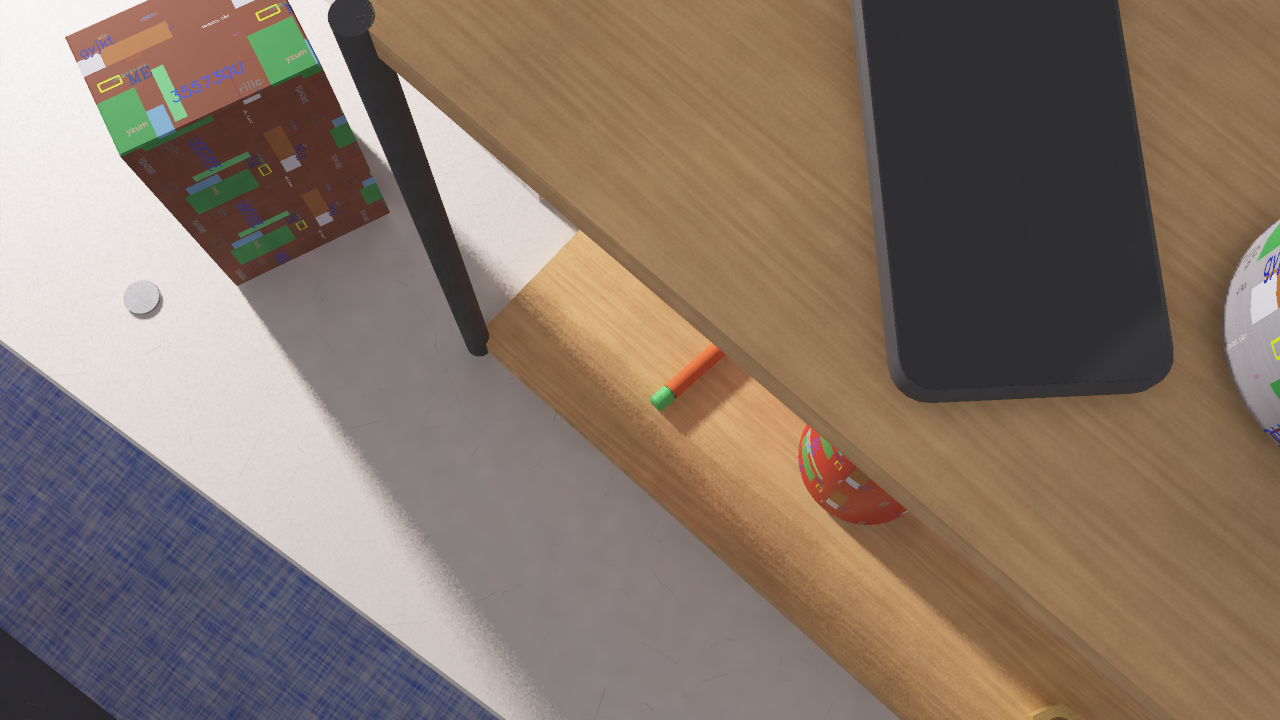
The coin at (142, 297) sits 27.2 inches from the camera.
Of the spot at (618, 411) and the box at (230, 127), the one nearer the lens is the box at (230, 127).
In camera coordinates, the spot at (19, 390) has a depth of 61.4 inches.
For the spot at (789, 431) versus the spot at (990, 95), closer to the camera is the spot at (990, 95).
